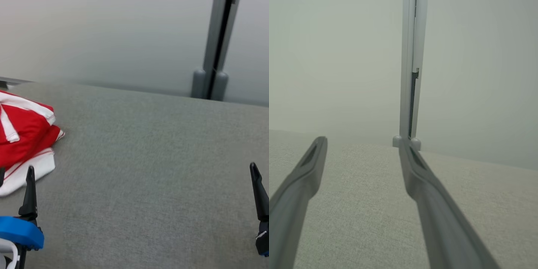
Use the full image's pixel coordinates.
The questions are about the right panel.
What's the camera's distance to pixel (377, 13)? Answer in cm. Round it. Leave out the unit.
55
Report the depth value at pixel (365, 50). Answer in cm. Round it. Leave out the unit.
61
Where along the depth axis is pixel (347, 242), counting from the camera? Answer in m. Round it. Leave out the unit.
0.21
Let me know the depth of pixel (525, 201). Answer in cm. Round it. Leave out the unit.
31
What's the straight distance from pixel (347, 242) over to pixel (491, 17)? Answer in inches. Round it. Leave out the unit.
24
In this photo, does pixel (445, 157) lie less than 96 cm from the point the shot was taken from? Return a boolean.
True
